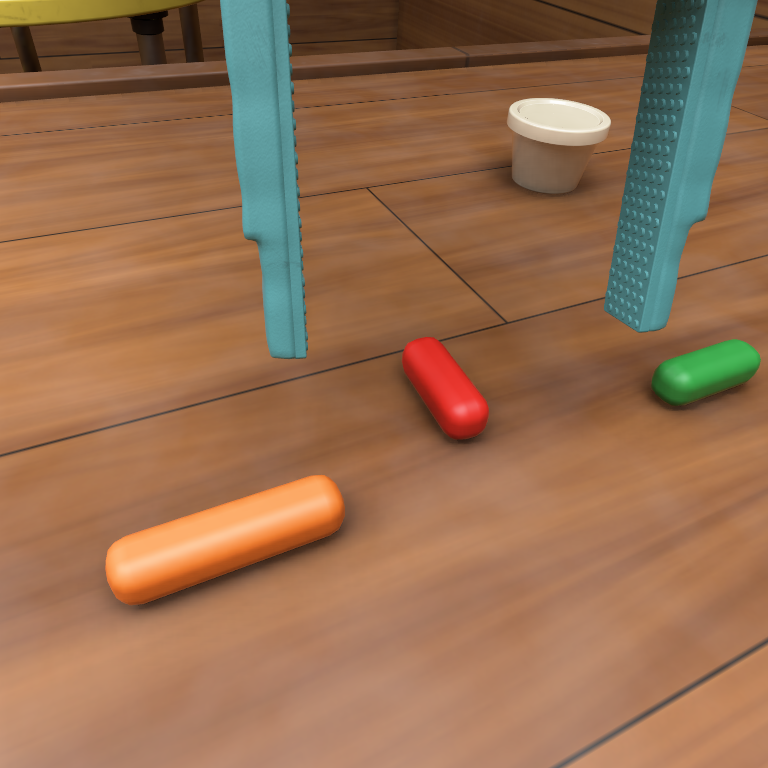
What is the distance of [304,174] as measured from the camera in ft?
1.324

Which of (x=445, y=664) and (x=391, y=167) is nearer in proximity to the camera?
(x=445, y=664)

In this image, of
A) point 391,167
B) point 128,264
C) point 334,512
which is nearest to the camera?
point 334,512

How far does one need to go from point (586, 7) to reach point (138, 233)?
5.363 feet

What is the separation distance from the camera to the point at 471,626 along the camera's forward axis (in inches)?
6.85

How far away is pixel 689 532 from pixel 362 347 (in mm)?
145

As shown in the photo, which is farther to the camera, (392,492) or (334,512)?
(392,492)

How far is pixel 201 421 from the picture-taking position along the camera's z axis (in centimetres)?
22.9

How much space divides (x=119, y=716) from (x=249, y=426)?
103 mm

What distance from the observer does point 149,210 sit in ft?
1.158

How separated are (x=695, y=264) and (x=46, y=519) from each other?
337 mm

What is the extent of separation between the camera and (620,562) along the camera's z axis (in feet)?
0.632

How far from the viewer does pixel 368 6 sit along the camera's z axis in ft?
7.532

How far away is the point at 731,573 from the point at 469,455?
9.1 centimetres

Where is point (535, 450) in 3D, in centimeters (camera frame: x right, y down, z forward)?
(5.7, 2.5, 22.7)

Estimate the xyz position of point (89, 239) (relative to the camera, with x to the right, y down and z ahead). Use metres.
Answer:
(-0.157, -0.077, 0.325)

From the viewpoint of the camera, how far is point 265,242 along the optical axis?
0.166 meters

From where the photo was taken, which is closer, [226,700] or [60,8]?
[226,700]

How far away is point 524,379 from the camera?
258 millimetres

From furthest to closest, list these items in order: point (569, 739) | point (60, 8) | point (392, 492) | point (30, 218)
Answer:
1. point (60, 8)
2. point (30, 218)
3. point (392, 492)
4. point (569, 739)

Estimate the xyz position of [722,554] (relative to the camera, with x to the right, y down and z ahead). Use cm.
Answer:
(11.0, 5.5, 19.7)

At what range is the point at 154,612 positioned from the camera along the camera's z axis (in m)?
0.172

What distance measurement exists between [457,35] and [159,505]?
224.8cm
